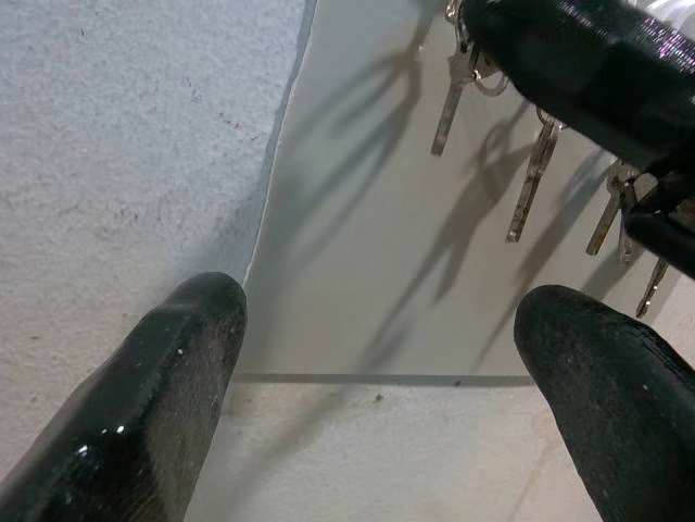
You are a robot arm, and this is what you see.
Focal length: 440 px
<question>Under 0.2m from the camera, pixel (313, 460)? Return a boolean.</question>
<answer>false</answer>
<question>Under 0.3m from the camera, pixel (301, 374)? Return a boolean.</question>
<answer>true</answer>
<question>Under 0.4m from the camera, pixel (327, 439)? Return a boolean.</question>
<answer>true</answer>
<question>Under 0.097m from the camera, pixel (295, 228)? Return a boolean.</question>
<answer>false</answer>
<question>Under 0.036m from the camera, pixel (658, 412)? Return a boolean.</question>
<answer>false</answer>
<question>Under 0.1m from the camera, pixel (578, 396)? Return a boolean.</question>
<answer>true</answer>
